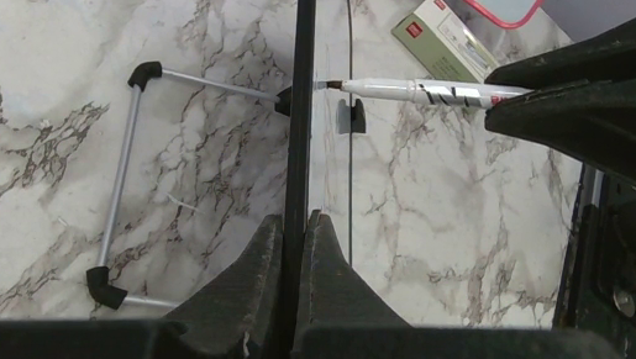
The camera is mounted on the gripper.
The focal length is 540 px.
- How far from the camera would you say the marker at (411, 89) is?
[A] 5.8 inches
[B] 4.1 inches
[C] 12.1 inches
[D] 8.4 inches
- [D]
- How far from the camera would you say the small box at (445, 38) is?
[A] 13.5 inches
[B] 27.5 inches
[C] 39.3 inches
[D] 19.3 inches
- [D]
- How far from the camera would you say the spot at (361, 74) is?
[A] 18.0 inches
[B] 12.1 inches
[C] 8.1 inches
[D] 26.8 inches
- [A]
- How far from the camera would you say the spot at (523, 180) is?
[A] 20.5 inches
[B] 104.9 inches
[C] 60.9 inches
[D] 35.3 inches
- [A]
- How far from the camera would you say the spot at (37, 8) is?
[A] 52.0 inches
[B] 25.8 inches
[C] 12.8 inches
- [C]
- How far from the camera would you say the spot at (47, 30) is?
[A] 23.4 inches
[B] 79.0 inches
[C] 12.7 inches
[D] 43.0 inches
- [C]
